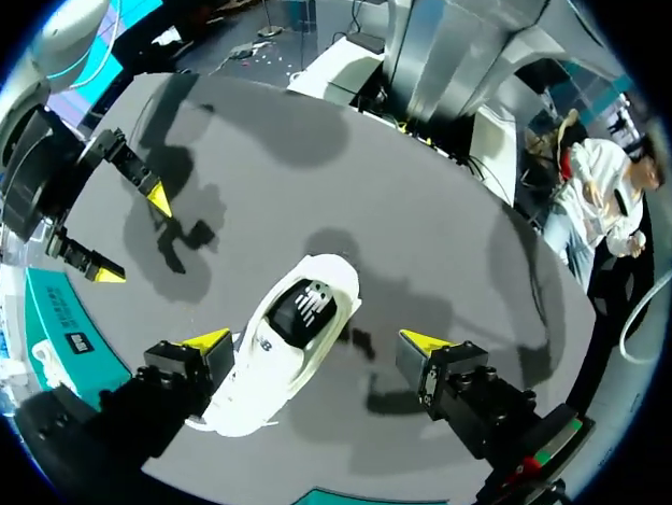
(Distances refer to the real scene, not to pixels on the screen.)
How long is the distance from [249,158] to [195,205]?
0.111 meters

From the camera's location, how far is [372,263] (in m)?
0.297

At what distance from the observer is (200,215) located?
0.294 metres

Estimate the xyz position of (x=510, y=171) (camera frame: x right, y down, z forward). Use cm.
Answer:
(60.5, -27.6, 57.7)

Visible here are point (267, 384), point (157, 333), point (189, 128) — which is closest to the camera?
point (267, 384)

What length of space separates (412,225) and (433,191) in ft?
0.230

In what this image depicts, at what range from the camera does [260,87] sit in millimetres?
330

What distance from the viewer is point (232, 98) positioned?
0.326 meters

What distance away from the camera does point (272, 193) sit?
0.304 metres

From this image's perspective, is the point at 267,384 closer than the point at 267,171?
Yes

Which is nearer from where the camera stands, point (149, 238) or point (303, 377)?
point (303, 377)

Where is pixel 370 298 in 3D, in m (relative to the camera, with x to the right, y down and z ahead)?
(0.045, 0.060, 0.291)

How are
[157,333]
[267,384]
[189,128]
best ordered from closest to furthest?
[267,384] → [157,333] → [189,128]

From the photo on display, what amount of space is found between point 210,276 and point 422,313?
0.300 metres

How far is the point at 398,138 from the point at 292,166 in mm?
175

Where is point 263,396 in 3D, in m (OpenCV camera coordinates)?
(-0.069, 0.143, 0.184)

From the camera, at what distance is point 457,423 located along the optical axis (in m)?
0.049

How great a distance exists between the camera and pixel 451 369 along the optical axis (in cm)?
6.4

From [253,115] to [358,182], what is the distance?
220 mm

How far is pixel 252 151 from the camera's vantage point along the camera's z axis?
0.312 m

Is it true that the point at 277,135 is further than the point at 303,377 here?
Yes

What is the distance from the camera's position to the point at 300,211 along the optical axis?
0.992 ft

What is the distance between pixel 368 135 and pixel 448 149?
49.4cm
